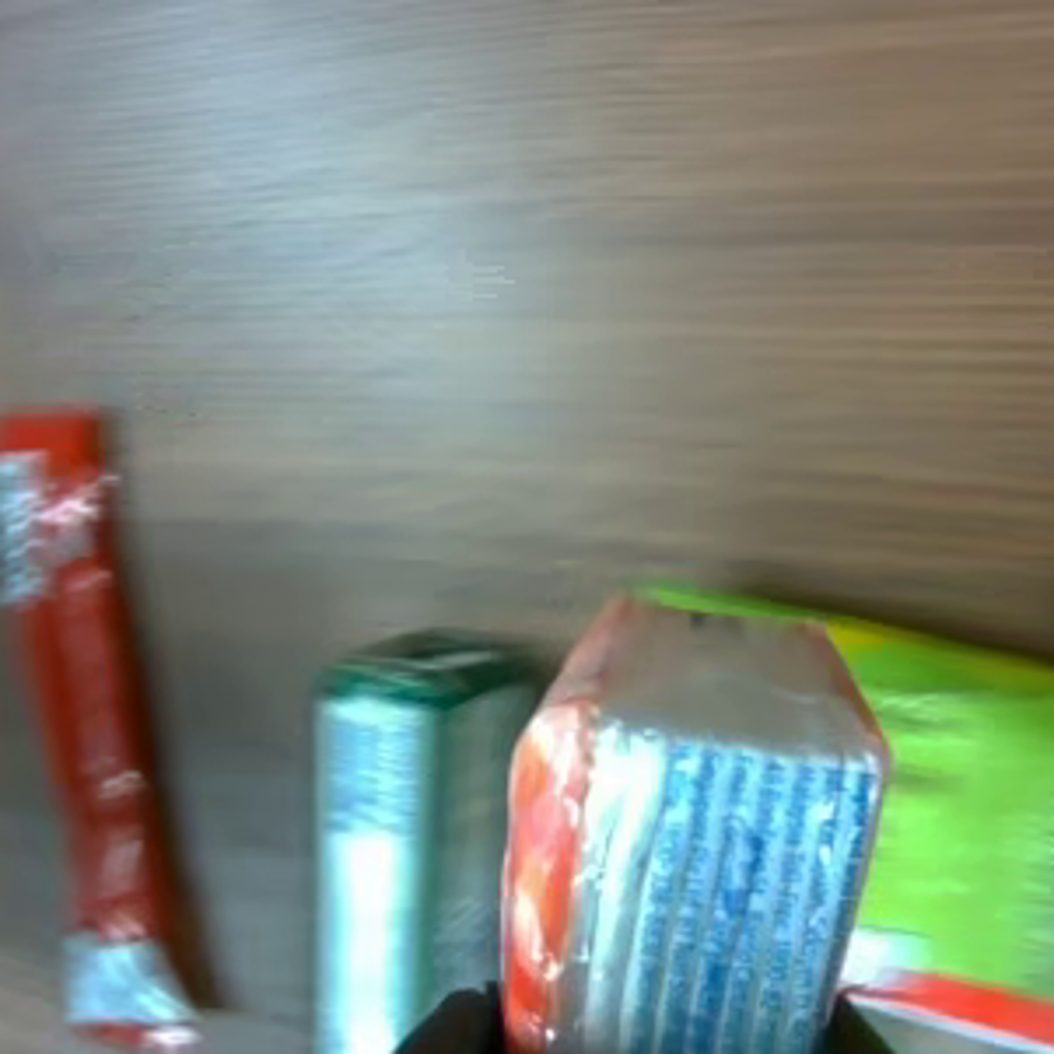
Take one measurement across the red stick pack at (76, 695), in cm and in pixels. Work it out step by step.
Real span ≈ 15.5 cm
Opposite edges: (34, 410), (130, 1047)
Apparent span = √((130 − 34)² + (1047 − 410)²) = 644 px
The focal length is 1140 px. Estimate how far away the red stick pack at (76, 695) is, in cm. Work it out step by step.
Distance = focal length × real span / apparent span = 1140 × 15.5 / 644 = 27.4 cm
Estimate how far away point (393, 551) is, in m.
0.235
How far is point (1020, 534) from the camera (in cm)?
19.2
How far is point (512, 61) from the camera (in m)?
0.204
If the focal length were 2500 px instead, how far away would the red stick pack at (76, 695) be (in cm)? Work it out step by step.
Distance = focal length × real span / apparent span = 2500 × 15.5 / 644 = 60.2 cm
